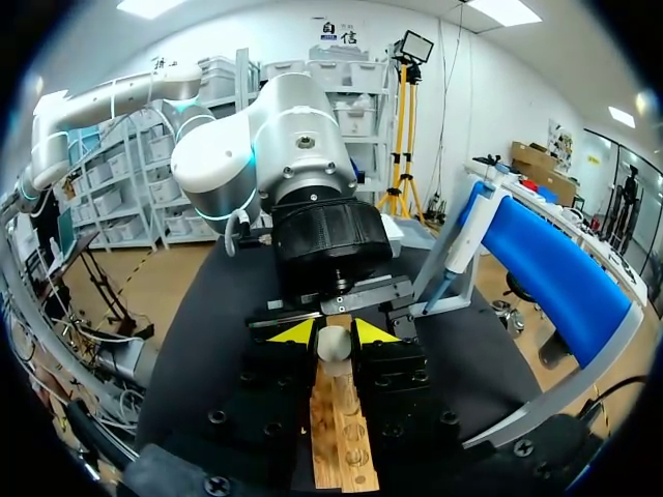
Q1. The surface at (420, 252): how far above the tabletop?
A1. About 0.0 in

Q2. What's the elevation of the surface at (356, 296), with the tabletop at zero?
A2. About 8.4 in

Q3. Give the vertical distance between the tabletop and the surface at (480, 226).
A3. About 9.0 in

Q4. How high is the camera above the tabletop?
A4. About 13.0 in

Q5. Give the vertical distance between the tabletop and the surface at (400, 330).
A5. About 7.2 in

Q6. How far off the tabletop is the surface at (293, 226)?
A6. About 10.9 in

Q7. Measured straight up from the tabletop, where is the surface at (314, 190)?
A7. About 10.8 in

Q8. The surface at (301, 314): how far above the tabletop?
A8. About 7.8 in

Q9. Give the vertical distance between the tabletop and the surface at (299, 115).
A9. About 13.2 in

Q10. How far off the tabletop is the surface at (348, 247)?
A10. About 10.8 in

